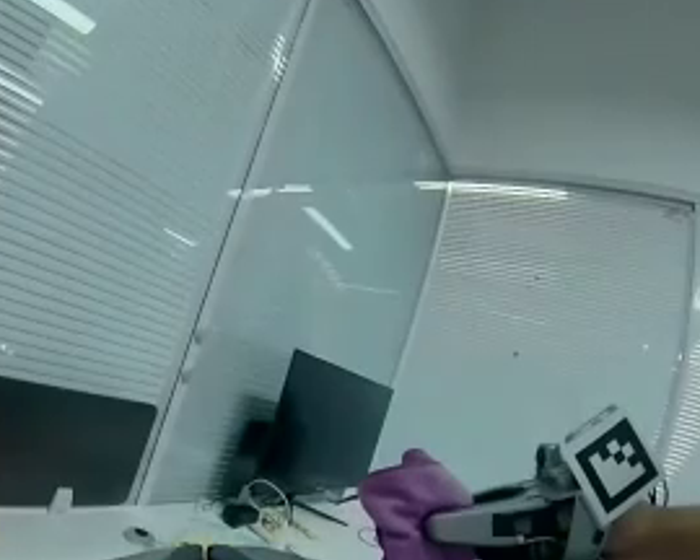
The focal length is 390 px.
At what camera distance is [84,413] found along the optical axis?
536 millimetres

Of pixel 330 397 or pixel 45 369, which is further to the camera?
pixel 330 397

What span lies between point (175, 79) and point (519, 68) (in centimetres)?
205.3

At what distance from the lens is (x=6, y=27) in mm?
410

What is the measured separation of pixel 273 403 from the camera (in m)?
1.08

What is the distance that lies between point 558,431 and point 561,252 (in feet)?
2.58

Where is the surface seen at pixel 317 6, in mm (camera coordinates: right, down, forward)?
(-43, -800, 1093)

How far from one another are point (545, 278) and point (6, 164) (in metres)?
2.00

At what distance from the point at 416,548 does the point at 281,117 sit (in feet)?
3.15

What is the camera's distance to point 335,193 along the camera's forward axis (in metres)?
1.24

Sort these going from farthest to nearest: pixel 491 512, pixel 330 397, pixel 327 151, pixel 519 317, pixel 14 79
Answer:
pixel 519 317 → pixel 327 151 → pixel 330 397 → pixel 14 79 → pixel 491 512

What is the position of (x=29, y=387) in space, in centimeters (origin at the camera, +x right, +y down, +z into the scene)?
(-48.3, 15.4, 44.8)

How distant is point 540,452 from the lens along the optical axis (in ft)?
1.12

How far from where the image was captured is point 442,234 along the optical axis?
209.7 cm

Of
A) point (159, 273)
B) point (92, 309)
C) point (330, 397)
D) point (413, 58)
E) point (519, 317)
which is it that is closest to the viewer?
point (92, 309)

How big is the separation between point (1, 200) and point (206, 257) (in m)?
0.43

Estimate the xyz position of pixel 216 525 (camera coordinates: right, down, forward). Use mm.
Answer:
(-258, 526, 701)

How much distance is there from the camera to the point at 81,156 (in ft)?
1.79

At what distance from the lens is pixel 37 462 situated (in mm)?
458

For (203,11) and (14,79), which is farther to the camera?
(203,11)

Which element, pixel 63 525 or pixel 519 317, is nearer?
pixel 63 525

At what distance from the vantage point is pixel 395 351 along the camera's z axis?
1.83 m

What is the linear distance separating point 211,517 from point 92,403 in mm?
443
